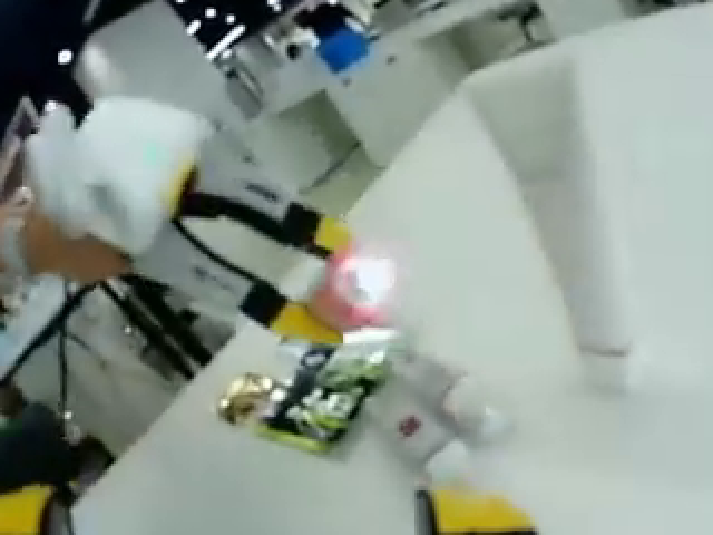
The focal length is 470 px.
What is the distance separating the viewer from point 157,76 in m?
4.044

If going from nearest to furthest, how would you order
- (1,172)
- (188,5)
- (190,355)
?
1. (1,172)
2. (190,355)
3. (188,5)

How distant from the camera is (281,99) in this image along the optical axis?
11.148ft

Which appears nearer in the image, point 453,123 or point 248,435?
point 248,435

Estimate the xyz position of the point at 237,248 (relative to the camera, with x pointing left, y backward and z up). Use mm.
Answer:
(557, -2140, 91)

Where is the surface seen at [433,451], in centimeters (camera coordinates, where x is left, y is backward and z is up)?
(-4.8, -25.0, -10.3)

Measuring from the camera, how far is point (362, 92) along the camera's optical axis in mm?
2835

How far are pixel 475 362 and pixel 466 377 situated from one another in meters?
0.047

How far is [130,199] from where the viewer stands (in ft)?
0.579

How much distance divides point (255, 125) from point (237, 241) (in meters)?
1.731

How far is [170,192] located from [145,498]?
341mm

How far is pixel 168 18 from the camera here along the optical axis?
13.474 ft

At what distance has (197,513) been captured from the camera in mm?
331

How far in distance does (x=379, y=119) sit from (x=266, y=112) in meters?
1.081

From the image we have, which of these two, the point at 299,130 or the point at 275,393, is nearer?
the point at 275,393

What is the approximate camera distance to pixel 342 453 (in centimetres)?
32.1

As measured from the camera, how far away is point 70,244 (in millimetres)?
229

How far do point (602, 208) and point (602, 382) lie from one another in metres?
0.119

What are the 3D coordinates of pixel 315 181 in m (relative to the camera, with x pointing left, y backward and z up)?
(0.328, -3.831, 0.713)

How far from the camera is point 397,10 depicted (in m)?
4.423

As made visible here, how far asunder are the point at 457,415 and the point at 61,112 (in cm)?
27.1

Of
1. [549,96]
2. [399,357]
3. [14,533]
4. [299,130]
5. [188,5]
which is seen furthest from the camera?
[188,5]

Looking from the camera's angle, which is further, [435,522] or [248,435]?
[248,435]
